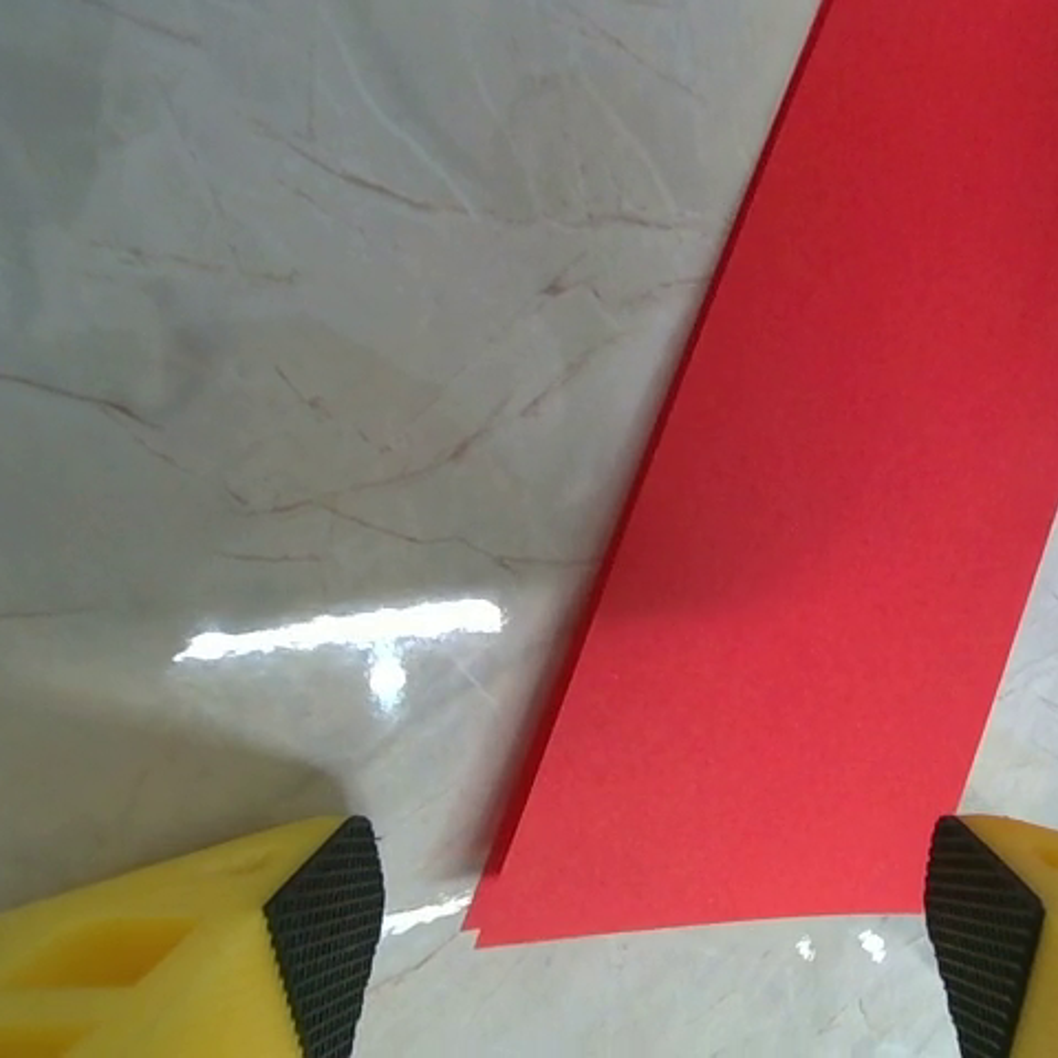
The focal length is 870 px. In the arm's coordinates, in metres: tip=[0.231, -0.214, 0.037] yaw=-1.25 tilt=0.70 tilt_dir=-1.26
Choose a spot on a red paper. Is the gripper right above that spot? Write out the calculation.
Red paper: pixel (792, 651)
Where the gripper would land: (542, 760)
Error right in the picture ≈ 0.044 m
Error up in the picture ≈ -0.003 m
Picture right, in the arm's axes = (cos(yaw), sin(yaw)) = (cos(-1.25), sin(-1.25)) = (0.315, -0.949)
Picture up, in the arm's axes = (-sin(yaw), cos(yaw)) = (0.949, 0.315)
Move = error right * picture right + error up * picture up = 0.044 * (0.315, -0.949) + (-0.003) * (0.949, 0.315) = (0.011, -0.043) m
Goal = tip + move = (0.231, -0.214) + (0.011, -0.043) = (0.242, -0.257) m
Distance to move = sqrt(0.011^2 + (-0.043)^2) = 0.044 m
Lined up (within 0.02 m)? 0.044 >= 0.02, so no
